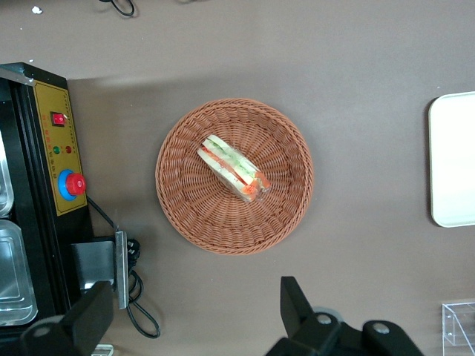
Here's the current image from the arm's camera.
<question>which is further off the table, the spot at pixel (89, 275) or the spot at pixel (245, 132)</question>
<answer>the spot at pixel (89, 275)</answer>
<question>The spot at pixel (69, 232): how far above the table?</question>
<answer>89 mm</answer>
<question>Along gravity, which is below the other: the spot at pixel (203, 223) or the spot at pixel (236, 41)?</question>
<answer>the spot at pixel (236, 41)</answer>
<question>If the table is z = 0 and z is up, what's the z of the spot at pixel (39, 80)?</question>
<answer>97 mm</answer>
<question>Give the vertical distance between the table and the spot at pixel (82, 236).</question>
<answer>45 mm</answer>
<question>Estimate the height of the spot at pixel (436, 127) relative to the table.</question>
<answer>0 mm</answer>
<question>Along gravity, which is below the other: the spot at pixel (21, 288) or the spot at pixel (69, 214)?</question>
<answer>the spot at pixel (69, 214)</answer>
